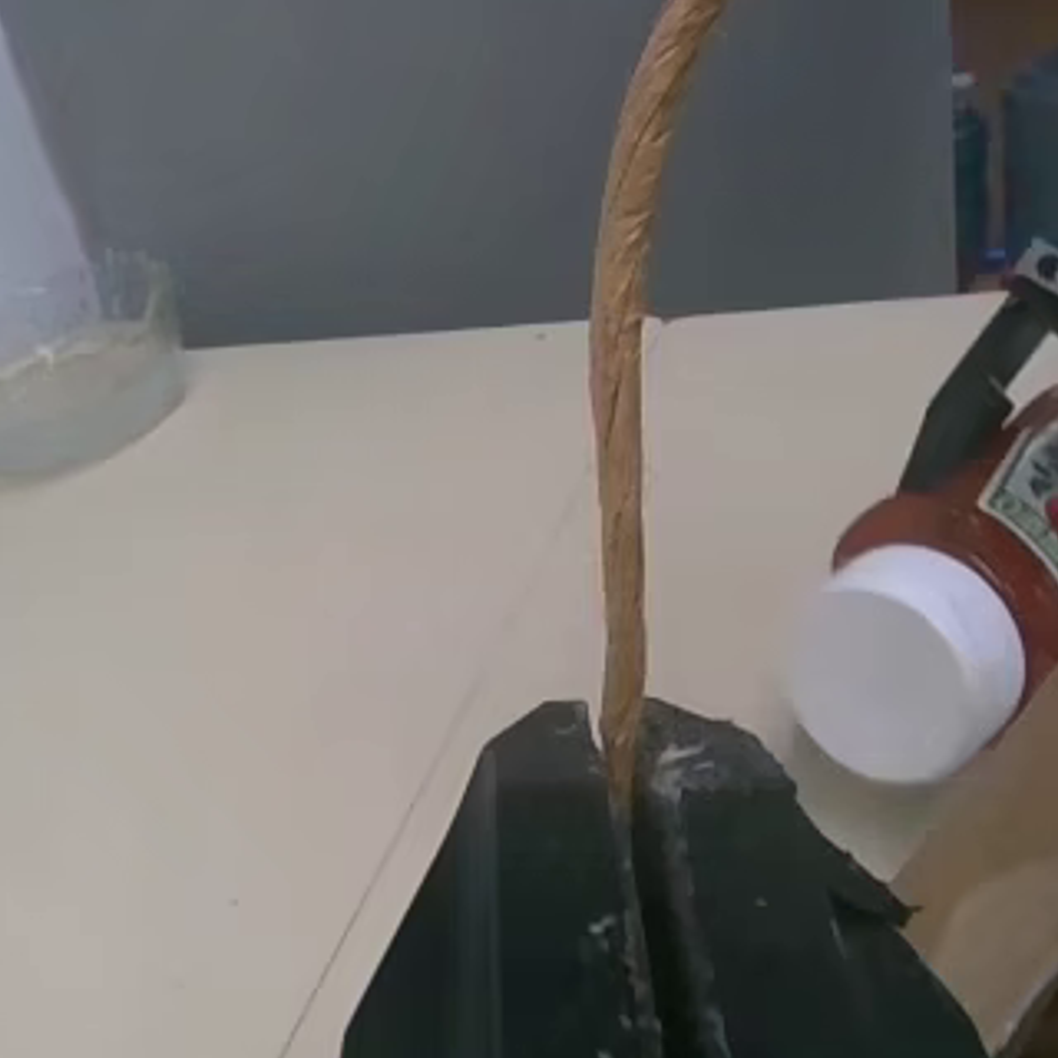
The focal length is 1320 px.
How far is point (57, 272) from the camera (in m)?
0.76
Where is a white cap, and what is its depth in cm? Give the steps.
Pixel: (910, 649)
Edges: (823, 747), (986, 583)
Span in pixels = √((986 - 823)² + (747 - 583)²) = 231 px
True span ≈ 5.6 cm
Depth = focal length × true span / span in pixels = 1320 × 5.6 / 231 = 32.0 cm
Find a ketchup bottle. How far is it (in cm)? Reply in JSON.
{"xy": [960, 586], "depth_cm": 29.0}
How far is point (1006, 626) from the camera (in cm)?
29.0
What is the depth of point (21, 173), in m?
0.77
